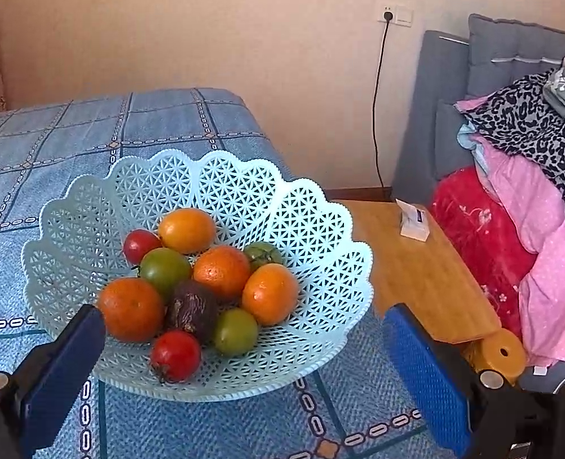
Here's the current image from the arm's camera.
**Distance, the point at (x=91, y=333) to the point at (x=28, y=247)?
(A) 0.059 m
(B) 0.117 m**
B

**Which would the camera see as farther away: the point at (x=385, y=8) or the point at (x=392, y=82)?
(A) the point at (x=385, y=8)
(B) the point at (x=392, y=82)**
B

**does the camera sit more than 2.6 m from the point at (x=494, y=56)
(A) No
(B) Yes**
A

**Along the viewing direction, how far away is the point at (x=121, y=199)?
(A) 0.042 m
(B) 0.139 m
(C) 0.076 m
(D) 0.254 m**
D

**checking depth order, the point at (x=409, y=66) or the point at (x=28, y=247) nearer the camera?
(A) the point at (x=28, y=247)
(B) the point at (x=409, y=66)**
A

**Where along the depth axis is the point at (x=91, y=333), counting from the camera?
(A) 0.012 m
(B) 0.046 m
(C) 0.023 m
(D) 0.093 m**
D

